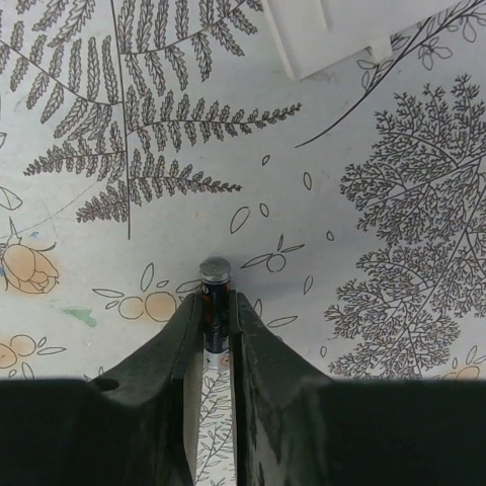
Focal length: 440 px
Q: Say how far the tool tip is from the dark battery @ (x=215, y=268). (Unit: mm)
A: 14
